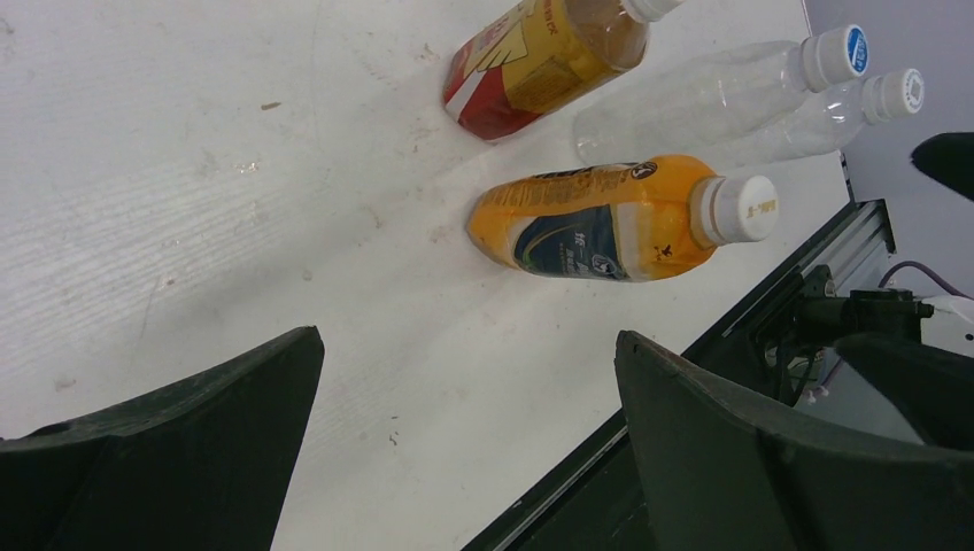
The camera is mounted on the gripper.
Query: If this image were mirrored left-to-right, would the orange bottle at pixel x=620, y=223 then be to the right or left of the white cap at pixel x=833, y=51?
Result: right
Query: If I flick the white cap at pixel x=833, y=51 sideways toward whichever left-or-right border of the image is closest, does it go left or right?
Result: right
Query: Which way should the gripper move sideways to bump into the orange bottle at pixel x=620, y=223, right or left, from the camera's view?
Result: right
Query: If the image is revealed gradually from the bottom up, which of the white cap at pixel x=833, y=51 or the orange bottle at pixel x=620, y=223 appears last?
Result: the white cap
